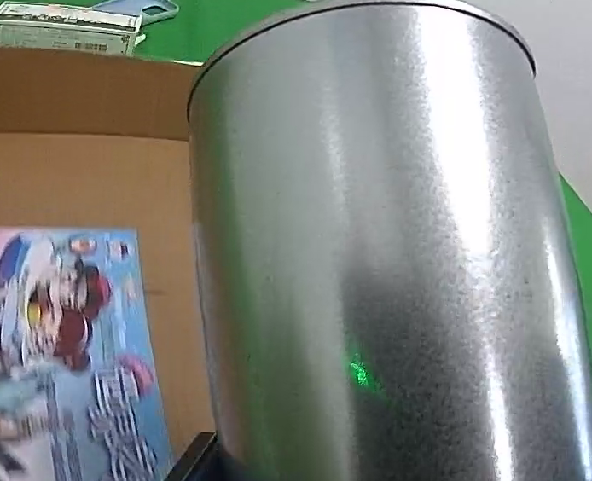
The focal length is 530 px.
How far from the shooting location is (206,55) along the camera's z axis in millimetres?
618

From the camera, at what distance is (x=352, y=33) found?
0.307 feet

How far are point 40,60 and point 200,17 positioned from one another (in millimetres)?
390

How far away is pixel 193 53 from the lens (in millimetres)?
613

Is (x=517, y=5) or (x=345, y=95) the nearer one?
(x=345, y=95)

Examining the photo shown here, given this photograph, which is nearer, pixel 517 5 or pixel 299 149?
pixel 299 149

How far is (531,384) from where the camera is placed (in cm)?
7.8

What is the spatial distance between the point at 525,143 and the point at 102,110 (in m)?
0.39

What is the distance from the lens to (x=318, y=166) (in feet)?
0.29

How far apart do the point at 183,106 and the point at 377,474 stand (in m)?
0.40

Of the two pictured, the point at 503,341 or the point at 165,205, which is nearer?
the point at 503,341

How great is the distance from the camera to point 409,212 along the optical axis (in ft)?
0.28

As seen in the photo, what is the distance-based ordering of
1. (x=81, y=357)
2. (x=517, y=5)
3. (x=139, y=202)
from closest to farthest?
(x=81, y=357) < (x=139, y=202) < (x=517, y=5)

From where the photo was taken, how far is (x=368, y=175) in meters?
0.09

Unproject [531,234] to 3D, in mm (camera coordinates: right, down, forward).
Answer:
(41, -1, 86)

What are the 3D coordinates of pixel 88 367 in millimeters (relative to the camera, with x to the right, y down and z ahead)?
(-104, 58, 239)

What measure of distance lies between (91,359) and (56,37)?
412 mm

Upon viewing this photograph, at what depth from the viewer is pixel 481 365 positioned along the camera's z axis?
0.252ft

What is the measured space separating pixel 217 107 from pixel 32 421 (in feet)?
0.60

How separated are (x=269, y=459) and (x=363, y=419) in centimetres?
2.0

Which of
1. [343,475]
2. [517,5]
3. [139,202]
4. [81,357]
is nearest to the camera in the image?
[343,475]

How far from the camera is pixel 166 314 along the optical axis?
32.3cm

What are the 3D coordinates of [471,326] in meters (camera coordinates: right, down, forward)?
(0.027, 0.013, 0.079)
